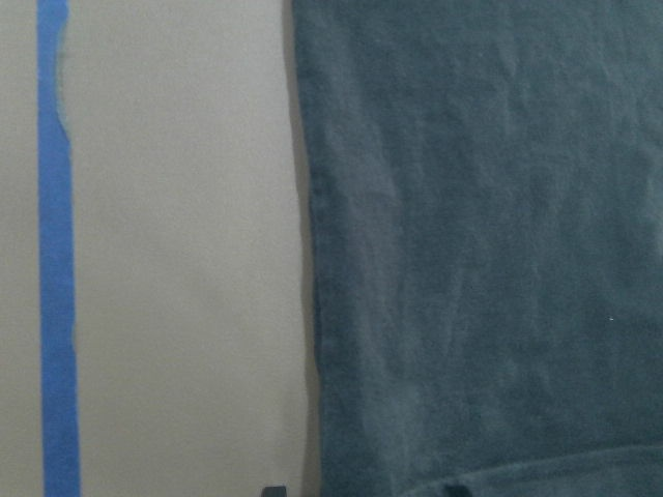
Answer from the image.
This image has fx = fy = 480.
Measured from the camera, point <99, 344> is 15 cm away.
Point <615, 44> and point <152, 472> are 25 cm apart.
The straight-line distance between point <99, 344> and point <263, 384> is 5 cm.
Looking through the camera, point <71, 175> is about 16 cm away.
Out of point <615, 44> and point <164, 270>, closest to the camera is point <164, 270>.
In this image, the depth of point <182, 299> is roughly 16 cm.
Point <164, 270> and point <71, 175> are 4 cm apart.
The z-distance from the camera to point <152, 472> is 15 cm.
